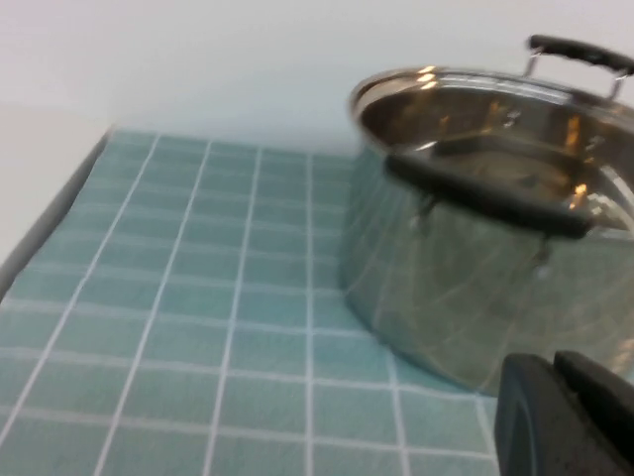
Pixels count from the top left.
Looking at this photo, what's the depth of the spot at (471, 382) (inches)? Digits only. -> 14.2
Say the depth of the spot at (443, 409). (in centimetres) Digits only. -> 34.9
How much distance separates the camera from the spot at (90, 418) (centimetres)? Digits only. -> 31.1
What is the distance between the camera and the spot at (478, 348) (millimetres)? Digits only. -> 343
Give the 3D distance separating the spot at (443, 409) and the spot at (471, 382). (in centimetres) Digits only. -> 2.5
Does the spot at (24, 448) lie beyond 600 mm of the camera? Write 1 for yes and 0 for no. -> 0
